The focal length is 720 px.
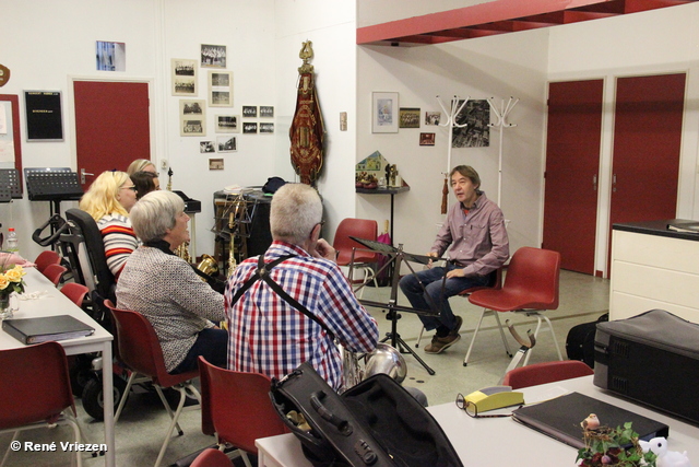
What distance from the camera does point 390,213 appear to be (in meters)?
7.61

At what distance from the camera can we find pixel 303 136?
7.84 m

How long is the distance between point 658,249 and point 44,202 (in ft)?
20.5

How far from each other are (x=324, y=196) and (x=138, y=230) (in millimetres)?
4650

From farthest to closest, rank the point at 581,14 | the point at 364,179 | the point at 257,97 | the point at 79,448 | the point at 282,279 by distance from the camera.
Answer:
the point at 257,97 > the point at 364,179 > the point at 581,14 > the point at 79,448 > the point at 282,279

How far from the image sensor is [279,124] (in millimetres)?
8898

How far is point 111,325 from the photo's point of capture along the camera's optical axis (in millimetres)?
3600

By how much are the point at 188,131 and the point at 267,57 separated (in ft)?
4.46

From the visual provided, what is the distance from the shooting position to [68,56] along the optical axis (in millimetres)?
7727

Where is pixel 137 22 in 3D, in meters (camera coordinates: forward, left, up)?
(8.05, 2.39, 2.37)

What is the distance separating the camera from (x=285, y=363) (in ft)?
8.29

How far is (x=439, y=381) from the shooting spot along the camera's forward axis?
4754 millimetres

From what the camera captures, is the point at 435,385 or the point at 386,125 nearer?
the point at 435,385

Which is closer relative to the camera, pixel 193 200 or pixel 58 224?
pixel 58 224

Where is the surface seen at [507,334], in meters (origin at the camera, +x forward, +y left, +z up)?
(5.98, -1.32, -0.84)

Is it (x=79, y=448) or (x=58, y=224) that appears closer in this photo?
(x=79, y=448)

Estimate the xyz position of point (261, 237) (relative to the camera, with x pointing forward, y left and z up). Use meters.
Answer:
(7.86, 0.97, -0.05)

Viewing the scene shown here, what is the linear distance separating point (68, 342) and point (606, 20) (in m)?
6.87

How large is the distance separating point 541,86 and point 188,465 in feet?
24.6

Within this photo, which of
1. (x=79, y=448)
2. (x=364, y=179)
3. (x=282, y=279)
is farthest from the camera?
(x=364, y=179)

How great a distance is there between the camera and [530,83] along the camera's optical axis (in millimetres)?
8430

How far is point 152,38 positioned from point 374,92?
2.75 m

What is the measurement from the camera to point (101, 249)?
416 centimetres
